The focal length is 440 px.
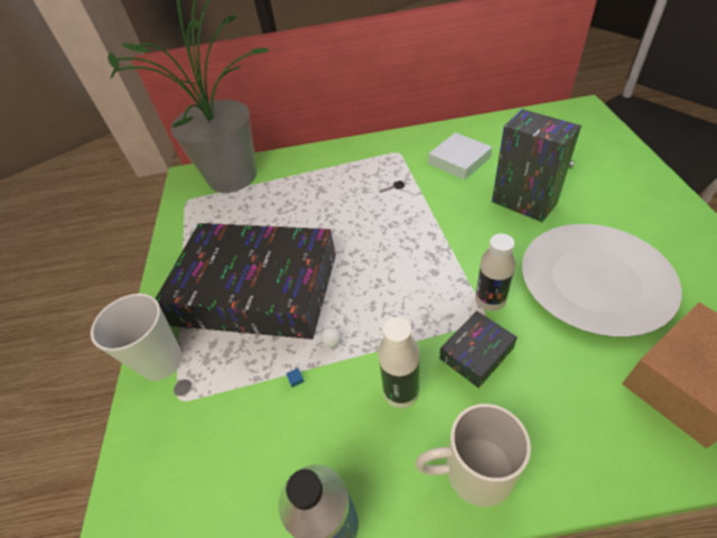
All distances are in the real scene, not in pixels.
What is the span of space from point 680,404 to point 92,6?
233.7 cm

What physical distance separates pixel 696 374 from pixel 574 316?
0.153 meters

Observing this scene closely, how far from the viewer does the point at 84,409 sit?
4.912 feet

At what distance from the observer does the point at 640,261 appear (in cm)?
67.0

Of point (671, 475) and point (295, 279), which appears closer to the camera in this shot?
point (671, 475)

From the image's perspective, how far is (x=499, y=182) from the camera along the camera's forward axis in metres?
0.761

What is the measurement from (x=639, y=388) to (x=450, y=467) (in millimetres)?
259

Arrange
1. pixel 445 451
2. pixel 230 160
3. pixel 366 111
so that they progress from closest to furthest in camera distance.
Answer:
pixel 445 451
pixel 230 160
pixel 366 111

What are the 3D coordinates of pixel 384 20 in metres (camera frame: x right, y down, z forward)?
(0.055, -0.519, 0.925)

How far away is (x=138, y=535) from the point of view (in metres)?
0.503

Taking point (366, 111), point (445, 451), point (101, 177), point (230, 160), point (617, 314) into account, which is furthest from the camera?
point (101, 177)

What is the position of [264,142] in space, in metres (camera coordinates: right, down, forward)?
(-0.232, -0.312, 1.096)

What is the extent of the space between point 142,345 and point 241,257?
195 mm

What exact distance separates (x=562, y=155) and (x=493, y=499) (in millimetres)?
482

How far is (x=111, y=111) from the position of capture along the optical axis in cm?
208.3

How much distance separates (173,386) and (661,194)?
0.856m

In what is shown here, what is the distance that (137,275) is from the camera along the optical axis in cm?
188.8

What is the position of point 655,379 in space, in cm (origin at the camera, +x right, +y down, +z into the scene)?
(34.2, 12.7, 50.8)

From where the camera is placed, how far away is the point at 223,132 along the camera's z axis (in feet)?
2.621

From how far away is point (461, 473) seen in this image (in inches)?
17.48

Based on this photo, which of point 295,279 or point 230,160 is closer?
point 295,279

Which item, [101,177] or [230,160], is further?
[101,177]

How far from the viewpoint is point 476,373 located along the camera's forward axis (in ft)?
1.822
